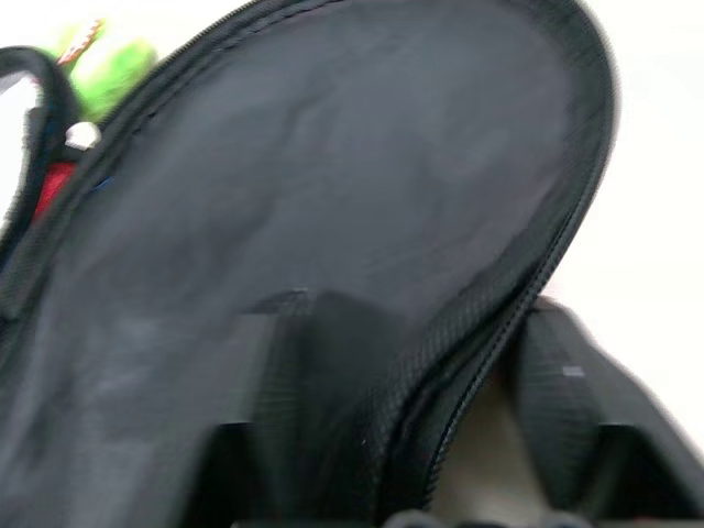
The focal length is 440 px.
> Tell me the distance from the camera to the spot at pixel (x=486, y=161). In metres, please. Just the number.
0.101
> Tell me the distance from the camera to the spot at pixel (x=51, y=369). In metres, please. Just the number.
0.113
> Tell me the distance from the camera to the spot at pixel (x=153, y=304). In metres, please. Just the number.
0.114
